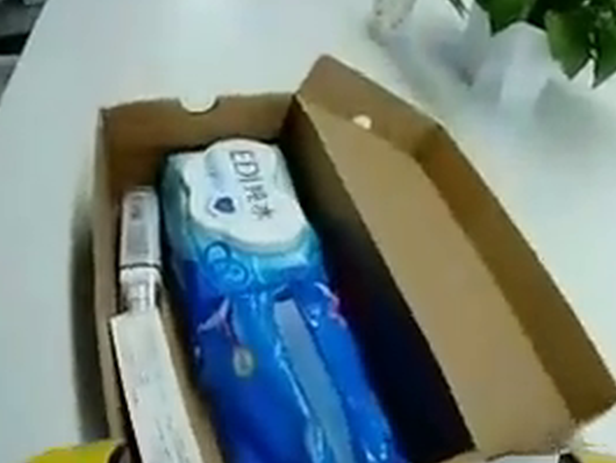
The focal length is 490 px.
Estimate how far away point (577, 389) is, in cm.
30.8
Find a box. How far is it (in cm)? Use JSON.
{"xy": [486, 371], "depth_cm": 26.5}
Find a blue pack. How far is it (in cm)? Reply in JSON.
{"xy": [305, 436], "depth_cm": 21.7}
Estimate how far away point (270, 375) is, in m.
0.234
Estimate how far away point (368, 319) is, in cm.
28.4
